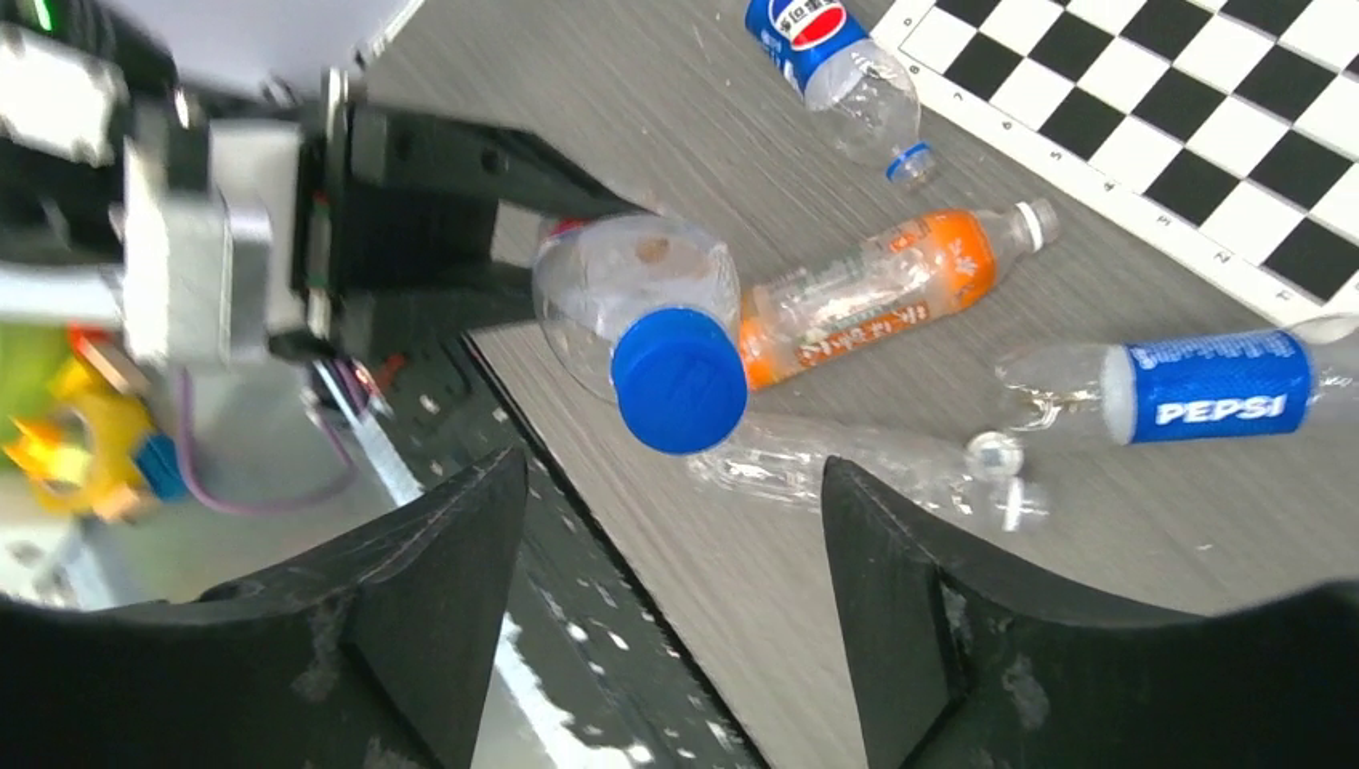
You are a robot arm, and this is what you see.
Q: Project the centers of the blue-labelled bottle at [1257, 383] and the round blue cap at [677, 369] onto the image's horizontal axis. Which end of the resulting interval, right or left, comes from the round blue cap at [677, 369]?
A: Left.
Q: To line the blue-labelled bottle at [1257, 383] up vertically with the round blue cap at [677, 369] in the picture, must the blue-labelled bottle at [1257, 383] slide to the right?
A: No.
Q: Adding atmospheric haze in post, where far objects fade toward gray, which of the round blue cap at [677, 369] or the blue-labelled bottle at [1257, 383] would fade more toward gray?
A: The blue-labelled bottle.
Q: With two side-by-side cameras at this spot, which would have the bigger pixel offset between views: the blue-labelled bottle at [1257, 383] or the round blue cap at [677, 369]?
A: The round blue cap.
